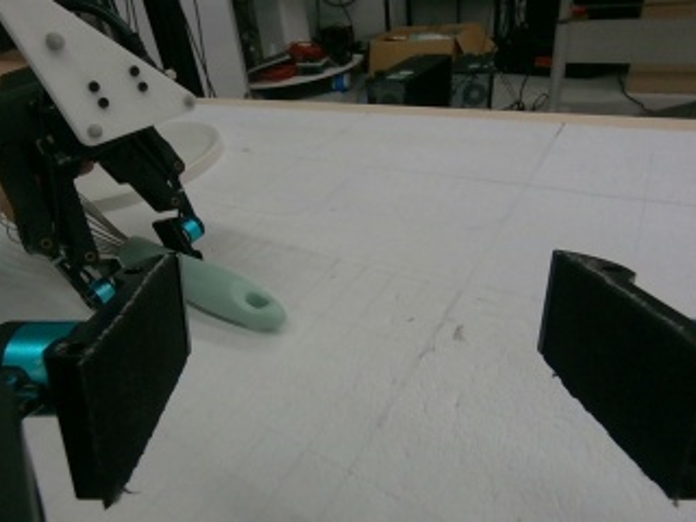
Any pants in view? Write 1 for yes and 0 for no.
0
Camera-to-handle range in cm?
24.9 centimeters
